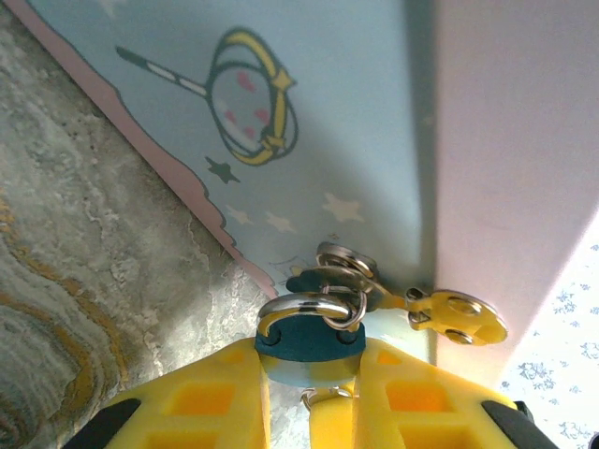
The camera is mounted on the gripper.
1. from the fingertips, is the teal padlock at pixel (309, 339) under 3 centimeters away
Yes.
